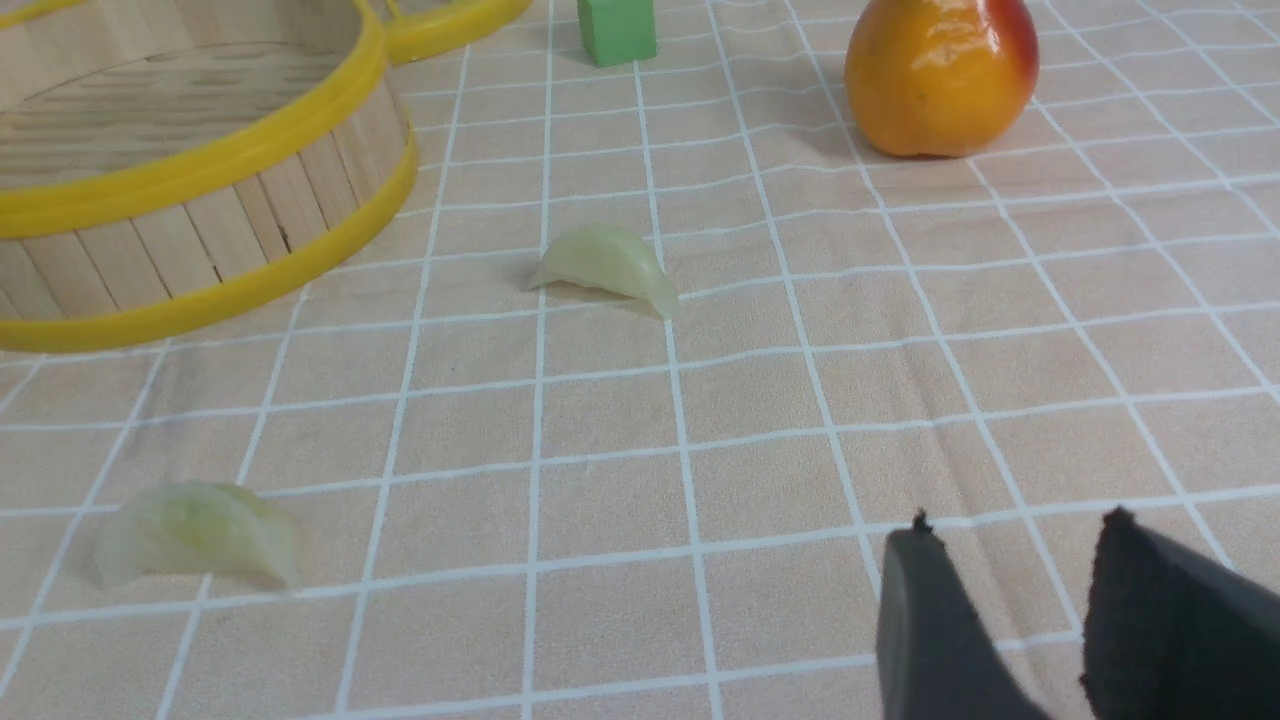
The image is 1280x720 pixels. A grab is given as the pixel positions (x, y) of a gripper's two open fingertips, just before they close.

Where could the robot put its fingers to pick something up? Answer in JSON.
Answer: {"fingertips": [[633, 318], [648, 234]]}

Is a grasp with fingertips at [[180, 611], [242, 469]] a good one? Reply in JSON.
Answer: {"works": true}

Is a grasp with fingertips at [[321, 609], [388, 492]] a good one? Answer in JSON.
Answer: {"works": false, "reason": "misses"}

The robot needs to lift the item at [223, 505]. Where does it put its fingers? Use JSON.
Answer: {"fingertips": [[165, 591], [238, 478]]}

